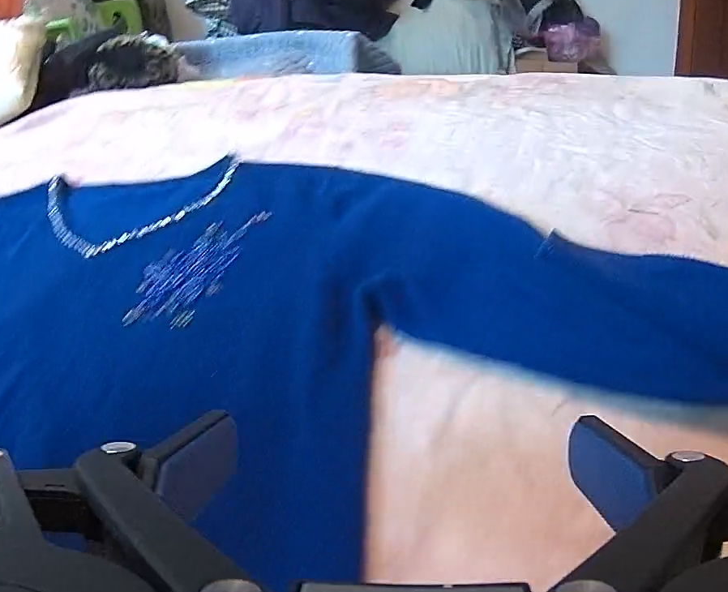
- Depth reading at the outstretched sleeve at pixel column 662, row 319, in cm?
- approximately 25.7 cm
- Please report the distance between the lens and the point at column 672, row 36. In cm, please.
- approximately 195.5 cm
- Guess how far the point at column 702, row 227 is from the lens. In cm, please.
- approximately 35.0 cm
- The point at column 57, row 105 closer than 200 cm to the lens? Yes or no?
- yes
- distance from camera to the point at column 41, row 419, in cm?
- approximately 25.6 cm
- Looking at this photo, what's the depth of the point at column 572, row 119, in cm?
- approximately 52.4 cm
